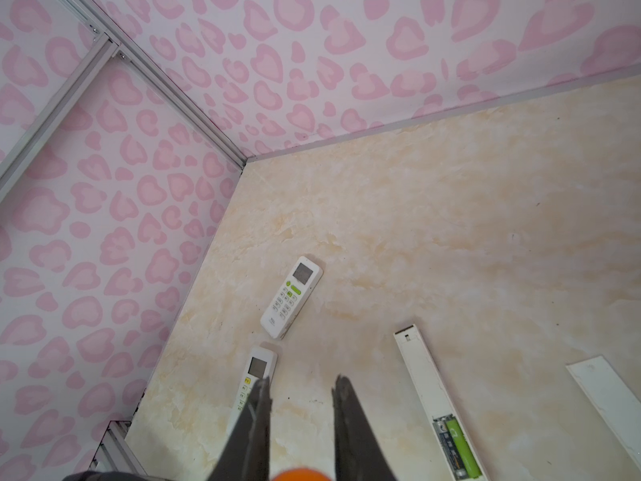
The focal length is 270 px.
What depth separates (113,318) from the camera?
60.0cm

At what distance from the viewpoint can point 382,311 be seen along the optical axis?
39.4cm

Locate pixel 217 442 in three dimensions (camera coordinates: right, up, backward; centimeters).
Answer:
(-17.2, -31.4, -43.3)

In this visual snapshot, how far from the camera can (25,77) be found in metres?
0.466

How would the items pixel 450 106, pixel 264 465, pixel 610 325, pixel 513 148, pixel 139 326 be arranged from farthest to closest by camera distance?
pixel 139 326, pixel 450 106, pixel 513 148, pixel 610 325, pixel 264 465

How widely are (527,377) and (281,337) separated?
1.061 feet

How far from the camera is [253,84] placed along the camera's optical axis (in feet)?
1.941

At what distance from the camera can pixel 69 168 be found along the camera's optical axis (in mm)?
525

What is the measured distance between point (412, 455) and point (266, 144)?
71.0 centimetres

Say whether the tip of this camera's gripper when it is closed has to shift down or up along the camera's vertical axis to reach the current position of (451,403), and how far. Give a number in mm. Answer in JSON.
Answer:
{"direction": "down", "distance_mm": 108}

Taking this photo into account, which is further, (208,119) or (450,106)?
(208,119)

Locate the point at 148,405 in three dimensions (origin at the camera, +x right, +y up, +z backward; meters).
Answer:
(-0.378, -0.337, -0.558)

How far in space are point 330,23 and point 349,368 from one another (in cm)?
50.5

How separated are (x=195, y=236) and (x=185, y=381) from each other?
371 mm

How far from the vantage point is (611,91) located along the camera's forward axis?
37.2 centimetres

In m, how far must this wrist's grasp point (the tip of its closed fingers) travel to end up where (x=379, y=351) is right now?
0.305

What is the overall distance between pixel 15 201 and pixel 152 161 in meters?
0.270

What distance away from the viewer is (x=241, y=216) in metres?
0.687

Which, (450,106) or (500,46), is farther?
(450,106)

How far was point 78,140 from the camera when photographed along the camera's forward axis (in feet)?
1.755

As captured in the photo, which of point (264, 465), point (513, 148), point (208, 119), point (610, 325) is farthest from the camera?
point (208, 119)

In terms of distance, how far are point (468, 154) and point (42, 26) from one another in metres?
0.812

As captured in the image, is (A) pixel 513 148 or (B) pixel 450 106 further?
(B) pixel 450 106

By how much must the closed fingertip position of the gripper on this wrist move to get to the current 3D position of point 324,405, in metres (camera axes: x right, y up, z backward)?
(0.013, -0.164, -0.281)

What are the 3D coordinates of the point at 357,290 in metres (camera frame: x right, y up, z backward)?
(0.055, -0.073, -0.428)

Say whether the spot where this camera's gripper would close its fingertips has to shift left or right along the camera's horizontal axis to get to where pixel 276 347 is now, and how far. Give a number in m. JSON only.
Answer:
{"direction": "left", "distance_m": 0.069}

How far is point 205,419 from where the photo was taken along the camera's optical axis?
46.6 centimetres
